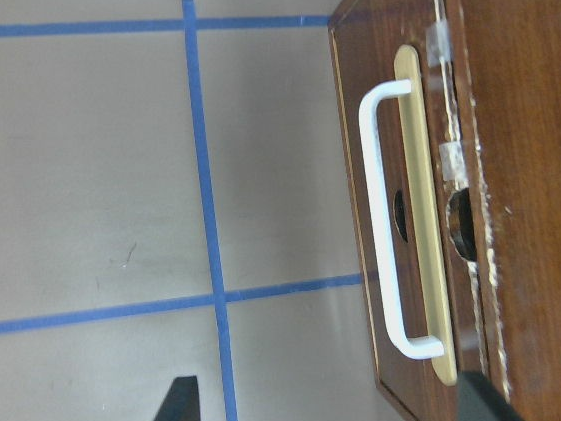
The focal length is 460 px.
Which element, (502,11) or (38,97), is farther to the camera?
(38,97)

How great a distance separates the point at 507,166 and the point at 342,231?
0.711ft

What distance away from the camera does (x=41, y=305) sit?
1.287 ft

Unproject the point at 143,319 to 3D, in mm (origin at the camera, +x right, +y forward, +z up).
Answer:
(-120, 406, -96)

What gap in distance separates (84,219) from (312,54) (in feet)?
0.82

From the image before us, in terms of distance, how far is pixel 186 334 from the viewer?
413 millimetres

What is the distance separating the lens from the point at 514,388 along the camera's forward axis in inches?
9.25

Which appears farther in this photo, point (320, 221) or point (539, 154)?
point (320, 221)

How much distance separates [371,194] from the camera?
0.922 feet

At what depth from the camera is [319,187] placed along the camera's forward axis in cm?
43.1

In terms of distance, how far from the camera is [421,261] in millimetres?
290

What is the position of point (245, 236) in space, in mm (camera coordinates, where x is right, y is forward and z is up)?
(-32, 420, -24)

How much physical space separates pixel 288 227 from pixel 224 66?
0.506 ft

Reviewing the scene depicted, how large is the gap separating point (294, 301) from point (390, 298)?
0.16 meters

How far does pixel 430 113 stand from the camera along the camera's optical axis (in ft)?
0.87

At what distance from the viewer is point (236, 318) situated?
42.0 centimetres

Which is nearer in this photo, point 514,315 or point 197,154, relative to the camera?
point 514,315
